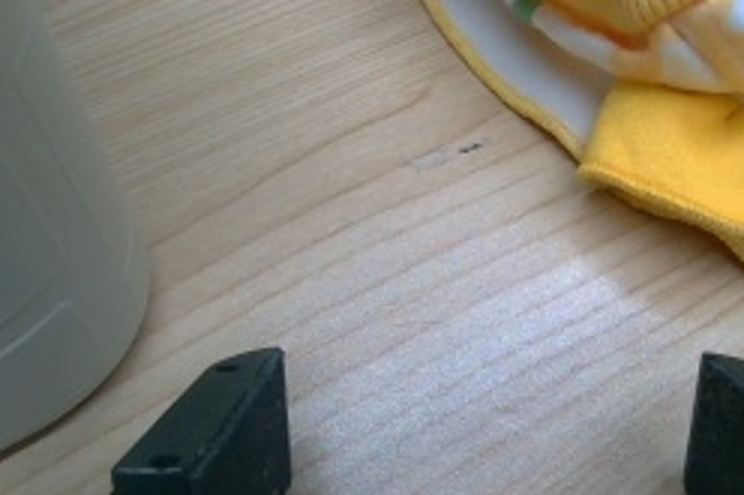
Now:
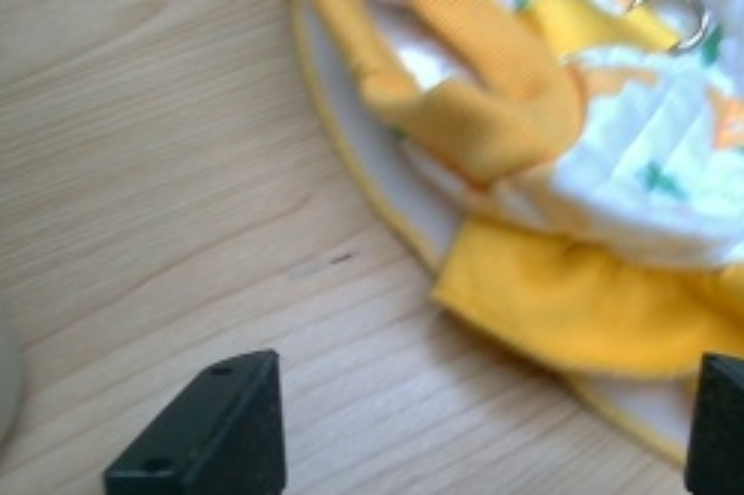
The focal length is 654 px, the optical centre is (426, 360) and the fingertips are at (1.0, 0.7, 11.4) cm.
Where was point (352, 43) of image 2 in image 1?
out of view
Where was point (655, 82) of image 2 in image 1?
out of view
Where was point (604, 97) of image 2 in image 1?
out of view
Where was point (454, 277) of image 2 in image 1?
[607, 148]
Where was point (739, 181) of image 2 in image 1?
out of view
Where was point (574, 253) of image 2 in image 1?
[739, 116]
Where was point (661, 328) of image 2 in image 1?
out of view
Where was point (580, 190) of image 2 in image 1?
out of view
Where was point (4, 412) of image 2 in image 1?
[135, 311]
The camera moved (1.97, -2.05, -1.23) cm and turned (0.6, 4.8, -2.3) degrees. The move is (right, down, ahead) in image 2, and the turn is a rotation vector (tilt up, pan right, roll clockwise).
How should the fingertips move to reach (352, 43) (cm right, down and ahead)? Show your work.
Match in image 1: out of view, so can't triangulate
Depth ≈ 15.6 cm
Right of the camera = (x - centre x) * depth / focal length = (352 - 426) * 15.6 / 654 = -1.8 cm
Down from the camera = (y - centre y) * depth / focal length = (43 - 360) * 15.6 / 654 = -7.6 cm
Offset = (right, down, depth) - fingertips = (-1.8, -7.6, 15.6) - (1.0, 0.7, 11.4) = (-2.8, -8.3, 4.2) cm
Between the fingers? no
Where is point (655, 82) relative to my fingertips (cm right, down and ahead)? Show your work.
Match in image 1: out of view, so can't triangulate
Depth ≈ 16.2 cm
Right of the camera = (x - centre x) * depth / focal length = (655 - 426) * 16.2 / 654 = 5.7 cm
Down from the camera = (y - centre y) * depth / focal length = (82 - 360) * 16.2 / 654 = -6.9 cm
Offset = (right, down, depth) - fingertips = (5.7, -6.9, 16.2) - (1.0, 0.7, 11.4) = (4.7, -7.6, 4.8) cm
Between the fingers? no
